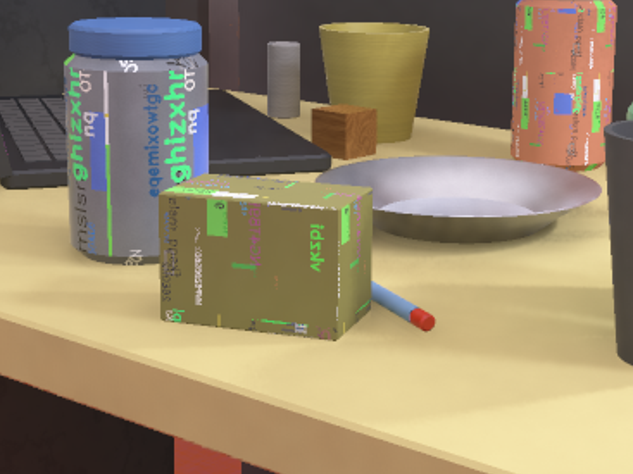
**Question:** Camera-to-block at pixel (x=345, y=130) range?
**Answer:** 0.93 m

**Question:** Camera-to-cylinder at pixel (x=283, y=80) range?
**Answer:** 1.09 m

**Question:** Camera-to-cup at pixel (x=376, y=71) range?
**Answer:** 0.97 m

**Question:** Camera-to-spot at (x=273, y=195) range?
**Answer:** 0.57 m

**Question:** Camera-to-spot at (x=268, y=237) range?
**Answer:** 0.56 m

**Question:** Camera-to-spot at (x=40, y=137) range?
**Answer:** 0.95 m

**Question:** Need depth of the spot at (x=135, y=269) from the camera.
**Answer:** 0.66 m

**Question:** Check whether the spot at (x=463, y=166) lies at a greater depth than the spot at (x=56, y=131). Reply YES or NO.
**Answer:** NO

